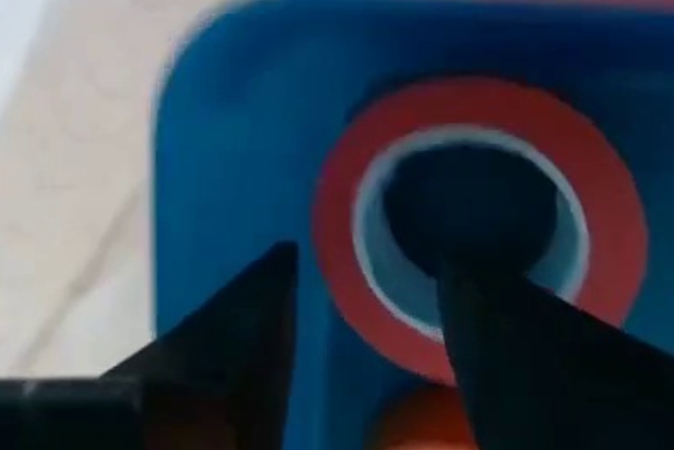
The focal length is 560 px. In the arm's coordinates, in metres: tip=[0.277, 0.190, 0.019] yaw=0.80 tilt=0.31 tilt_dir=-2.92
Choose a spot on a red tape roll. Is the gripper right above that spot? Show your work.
Red tape roll: at (616, 219)
Spot straight below the gripper: (363, 259)
Error right in the picture ≈ 0.045 m
Error up in the picture ≈ 0.011 m
Picture right, in the arm's axes = (cos(yaw), sin(yaw)) = (cos(0.80), sin(0.80)) = (0.697, 0.717)
Picture up, in the arm's axes = (-sin(yaw), cos(yaw)) = (-0.717, 0.697)
Move = error right × picture right + error up × picture up = 0.045 × (0.697, 0.717) + 0.011 × (-0.717, 0.697) = (0.023, 0.040) m
Target = tip + move = (0.277, 0.190) + (0.023, 0.040) = (0.300, 0.230) m
Distance to move = √(0.023² + 0.040²) = 0.046 m
Lined up (within 0.02 m)? 0.046 ≥ 0.02, so no
